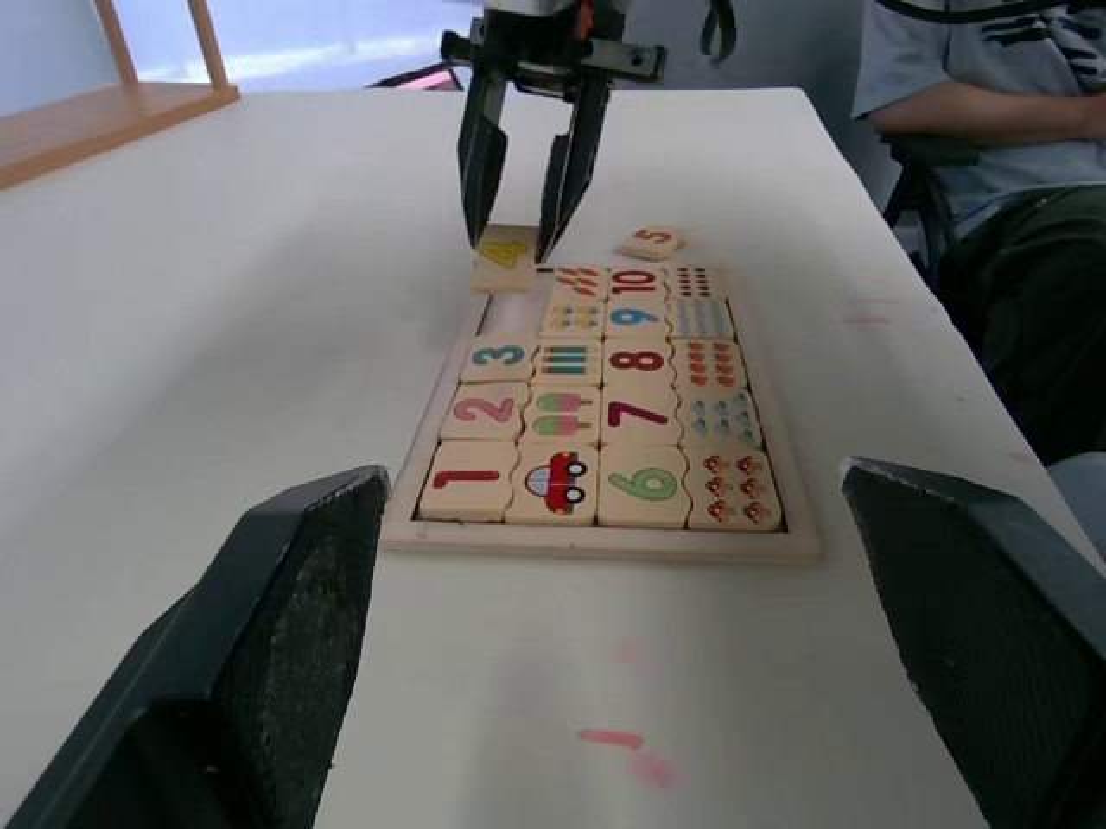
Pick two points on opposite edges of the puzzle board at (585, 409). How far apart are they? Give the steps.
Physical size ≈ 12.9 cm
Endpoints: (429, 405), (778, 415)
Size in pixels = sqrt((778 - 429)^2 + (415 - 405)^2) = 349 px
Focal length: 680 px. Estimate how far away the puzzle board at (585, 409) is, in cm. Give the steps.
Distance from the camera = focal length * physical size / size in pixels = 680 * 12.9 / 349 = 25.1 cm
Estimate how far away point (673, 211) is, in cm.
42.1
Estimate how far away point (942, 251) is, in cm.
108.5
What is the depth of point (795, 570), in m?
0.19
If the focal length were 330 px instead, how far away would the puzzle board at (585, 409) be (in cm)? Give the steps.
Distance from the camera = focal length * physical size / size in pixels = 330 * 12.9 / 349 = 12.2 cm
